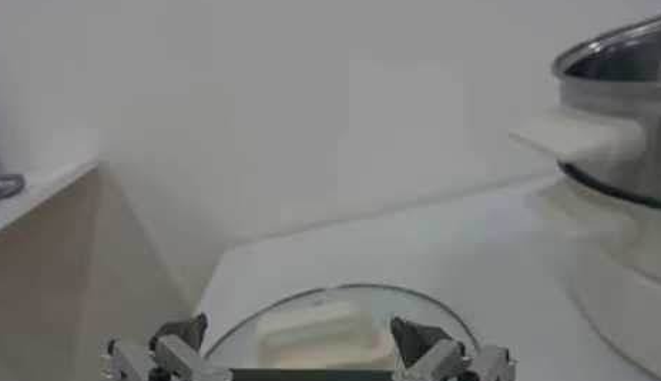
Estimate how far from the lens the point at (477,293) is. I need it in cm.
50.5cm
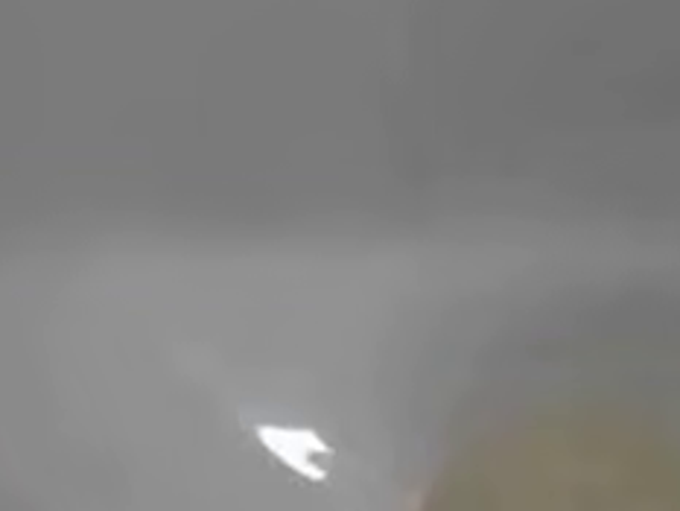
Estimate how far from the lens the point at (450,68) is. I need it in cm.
23.6cm
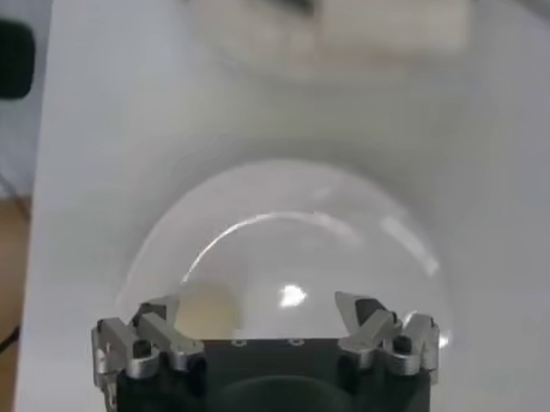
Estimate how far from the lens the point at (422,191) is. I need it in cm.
42.2cm
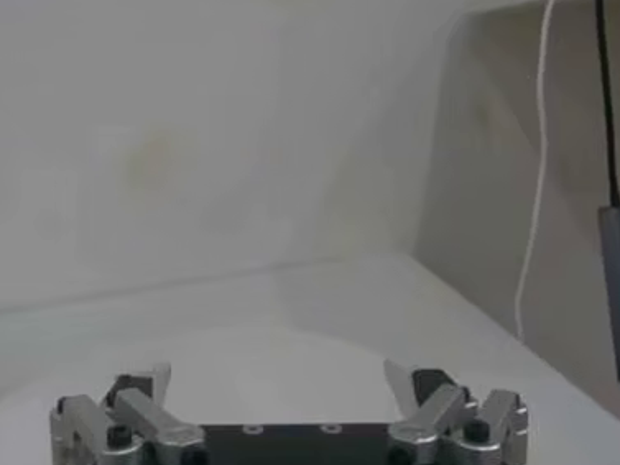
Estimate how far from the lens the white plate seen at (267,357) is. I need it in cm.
41.1cm
